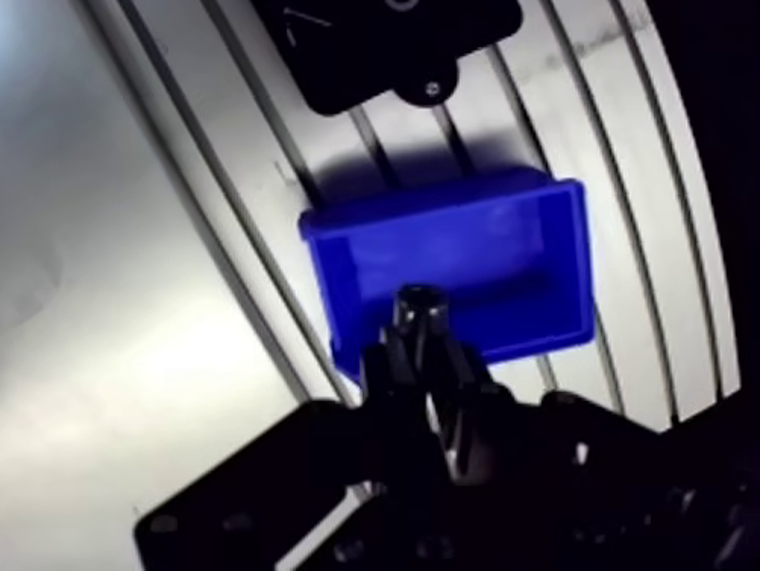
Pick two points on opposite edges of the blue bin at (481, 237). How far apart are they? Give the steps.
Real span ≈ 16.9 cm
Opposite edges: (323, 299), (589, 250)
Span in pixels = √((589 - 323)² + (299 - 250)²) = 270 px
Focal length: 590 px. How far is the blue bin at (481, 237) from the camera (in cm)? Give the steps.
Depth = focal length × real span / span in pixels = 590 × 16.9 / 270 = 36.9 cm
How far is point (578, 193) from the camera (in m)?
0.30
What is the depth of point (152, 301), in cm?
41.1
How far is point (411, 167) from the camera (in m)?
0.38
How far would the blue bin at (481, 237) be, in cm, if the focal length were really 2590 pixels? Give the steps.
Depth = focal length × real span / span in pixels = 2590 × 16.9 / 270 = 162.1 cm
